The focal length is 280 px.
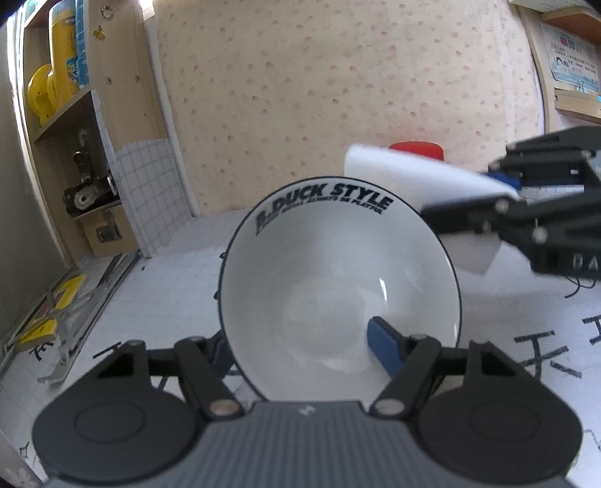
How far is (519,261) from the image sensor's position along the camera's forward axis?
0.665 feet

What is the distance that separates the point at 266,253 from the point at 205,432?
0.083m

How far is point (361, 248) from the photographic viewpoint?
0.148 m

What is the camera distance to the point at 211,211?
0.455m

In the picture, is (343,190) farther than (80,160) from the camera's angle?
No

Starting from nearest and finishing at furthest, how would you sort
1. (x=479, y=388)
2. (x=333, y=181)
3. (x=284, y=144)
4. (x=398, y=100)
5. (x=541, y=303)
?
(x=479, y=388)
(x=333, y=181)
(x=541, y=303)
(x=398, y=100)
(x=284, y=144)

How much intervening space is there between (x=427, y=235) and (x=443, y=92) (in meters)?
0.309

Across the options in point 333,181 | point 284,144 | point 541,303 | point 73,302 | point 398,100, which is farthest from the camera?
point 284,144

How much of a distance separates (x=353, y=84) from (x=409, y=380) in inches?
14.60

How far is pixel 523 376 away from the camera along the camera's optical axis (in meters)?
0.058

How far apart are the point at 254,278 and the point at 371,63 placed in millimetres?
343

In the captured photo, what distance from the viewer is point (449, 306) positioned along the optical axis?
0.122m

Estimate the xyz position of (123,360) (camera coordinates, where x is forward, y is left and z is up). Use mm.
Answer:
(74, 61, -34)

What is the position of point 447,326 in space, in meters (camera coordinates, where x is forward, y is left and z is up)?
(0.118, -0.067, -0.033)

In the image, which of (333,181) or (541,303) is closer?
(333,181)

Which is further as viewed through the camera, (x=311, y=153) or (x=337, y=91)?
(x=311, y=153)

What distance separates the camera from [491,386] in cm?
5.8

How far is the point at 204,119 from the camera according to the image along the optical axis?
0.367 m

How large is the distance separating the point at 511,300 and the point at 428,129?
27.6cm

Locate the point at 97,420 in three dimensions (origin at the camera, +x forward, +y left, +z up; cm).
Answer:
(4.3, 4.9, -3.8)

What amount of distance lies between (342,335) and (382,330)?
0.024m

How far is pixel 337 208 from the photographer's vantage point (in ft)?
0.446

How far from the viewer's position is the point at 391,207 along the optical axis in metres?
0.134
